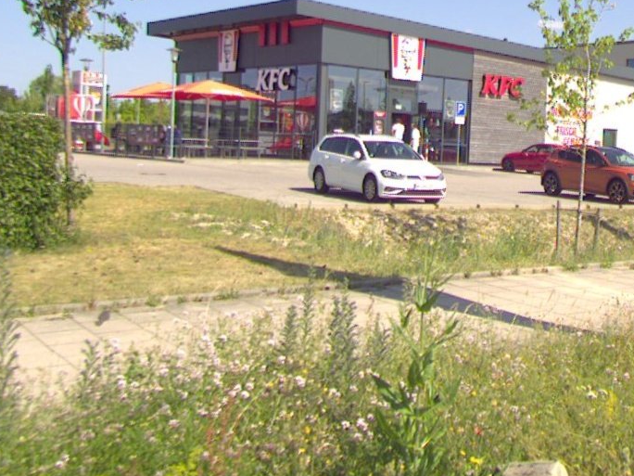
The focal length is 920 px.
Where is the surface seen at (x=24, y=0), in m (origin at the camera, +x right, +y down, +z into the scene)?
(-3.28, -2.61, 10.98)

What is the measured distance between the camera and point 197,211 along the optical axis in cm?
1478

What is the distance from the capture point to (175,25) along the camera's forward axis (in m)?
47.1

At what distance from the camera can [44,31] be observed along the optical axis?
1107 cm

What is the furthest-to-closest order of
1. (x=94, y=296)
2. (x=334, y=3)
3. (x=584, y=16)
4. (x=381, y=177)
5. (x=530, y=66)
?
(x=530, y=66), (x=334, y=3), (x=381, y=177), (x=584, y=16), (x=94, y=296)

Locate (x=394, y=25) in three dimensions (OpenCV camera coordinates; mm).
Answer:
(3493, -9115, 40687)

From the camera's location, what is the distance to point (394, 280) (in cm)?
885

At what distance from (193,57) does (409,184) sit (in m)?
31.2

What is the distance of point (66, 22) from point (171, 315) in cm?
509

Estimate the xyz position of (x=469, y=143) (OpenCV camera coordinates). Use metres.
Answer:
(7.48, -4.39, 44.25)

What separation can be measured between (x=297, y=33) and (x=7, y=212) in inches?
1231

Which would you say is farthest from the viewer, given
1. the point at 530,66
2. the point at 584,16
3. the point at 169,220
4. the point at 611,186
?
the point at 530,66

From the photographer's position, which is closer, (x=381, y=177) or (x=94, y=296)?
(x=94, y=296)

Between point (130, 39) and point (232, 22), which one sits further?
point (232, 22)

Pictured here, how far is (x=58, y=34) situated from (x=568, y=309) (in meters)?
6.71

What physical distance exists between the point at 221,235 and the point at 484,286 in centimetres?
437

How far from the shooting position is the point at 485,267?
973cm

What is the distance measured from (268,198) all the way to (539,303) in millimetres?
12969

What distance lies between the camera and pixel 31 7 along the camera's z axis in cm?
1098

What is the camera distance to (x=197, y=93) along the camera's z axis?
40.7m

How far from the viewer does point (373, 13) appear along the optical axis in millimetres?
40075

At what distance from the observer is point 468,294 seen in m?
8.32

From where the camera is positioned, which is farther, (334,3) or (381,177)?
(334,3)
